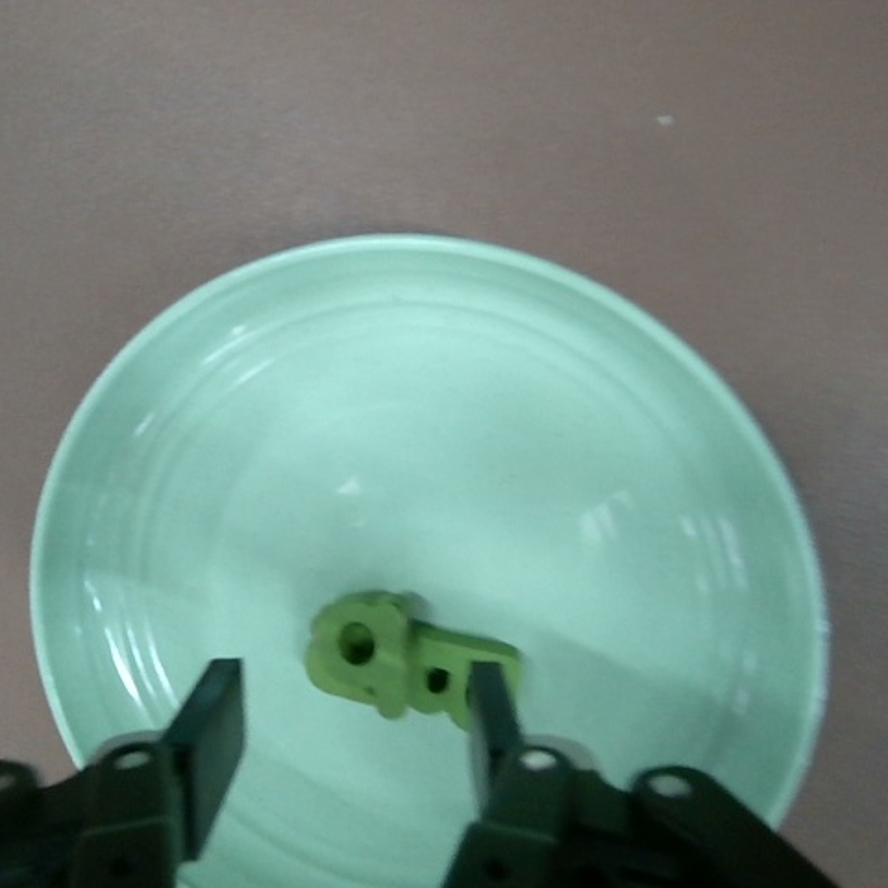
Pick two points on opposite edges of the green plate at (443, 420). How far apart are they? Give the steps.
Real size ~ 19.4 cm
Edge pixels: (34, 627), (789, 488)
Size in pixels = sqrt((789 - 34)**2 + (627 - 488)**2) = 768 px
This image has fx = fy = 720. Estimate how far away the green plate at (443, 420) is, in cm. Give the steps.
Depth = focal length * real size / size in pixels = 720 * 19.4 / 768 = 18.2 cm
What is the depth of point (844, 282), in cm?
17.2
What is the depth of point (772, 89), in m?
0.17
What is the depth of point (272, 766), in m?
0.22
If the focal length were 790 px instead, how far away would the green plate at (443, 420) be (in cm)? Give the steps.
Depth = focal length * real size / size in pixels = 790 * 19.4 / 768 = 20.0 cm
